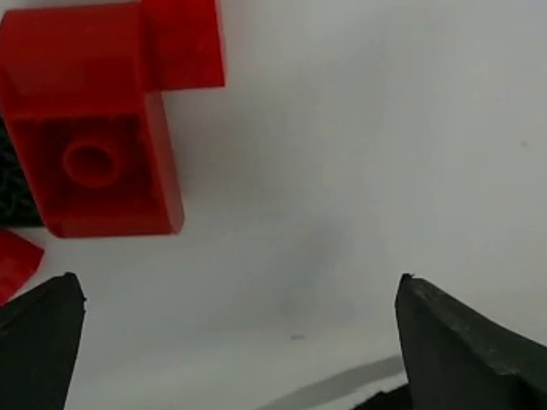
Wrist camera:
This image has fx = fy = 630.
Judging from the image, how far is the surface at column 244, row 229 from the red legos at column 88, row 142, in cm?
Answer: 6.1 centimeters
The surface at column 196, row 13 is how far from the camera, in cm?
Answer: 13.4 centimeters
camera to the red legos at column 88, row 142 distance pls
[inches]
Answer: 5.5 inches
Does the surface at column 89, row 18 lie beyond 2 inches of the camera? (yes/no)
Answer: Yes
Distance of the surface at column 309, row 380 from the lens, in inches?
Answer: 9.3 inches
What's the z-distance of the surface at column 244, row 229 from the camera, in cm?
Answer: 18.6 centimeters
